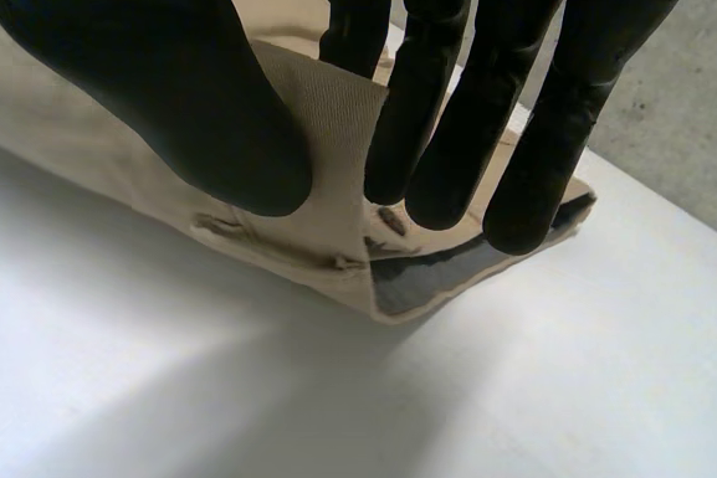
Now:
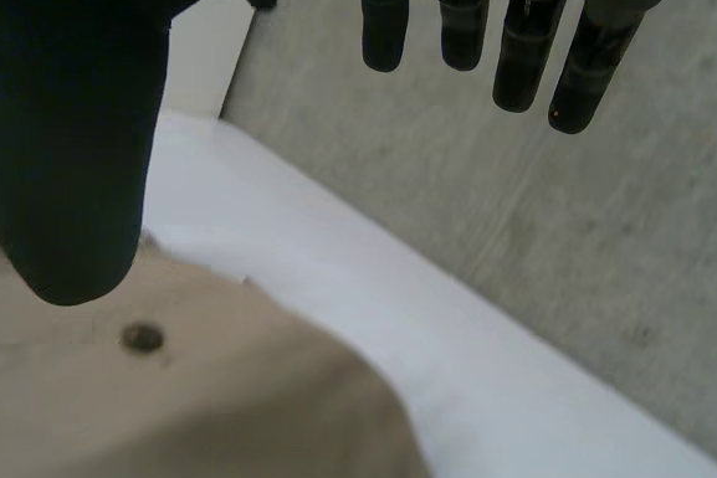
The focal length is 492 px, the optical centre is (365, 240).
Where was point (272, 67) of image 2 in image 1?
out of view
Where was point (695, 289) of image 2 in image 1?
[691, 60]
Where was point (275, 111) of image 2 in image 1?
out of view
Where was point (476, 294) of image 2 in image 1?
hidden
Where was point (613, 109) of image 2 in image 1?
out of view
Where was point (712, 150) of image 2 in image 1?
out of view
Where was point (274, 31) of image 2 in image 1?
out of view
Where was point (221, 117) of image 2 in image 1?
out of view
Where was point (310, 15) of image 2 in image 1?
out of view
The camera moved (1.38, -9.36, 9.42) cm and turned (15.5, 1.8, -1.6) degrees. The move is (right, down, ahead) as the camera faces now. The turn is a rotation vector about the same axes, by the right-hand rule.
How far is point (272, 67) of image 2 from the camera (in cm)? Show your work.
In image 1: out of view, so can't triangulate
Estimated depth ≈ 86.7 cm
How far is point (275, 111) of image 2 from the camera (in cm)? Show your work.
In image 1: out of view, so can't triangulate
Estimated depth ≈ 86.6 cm
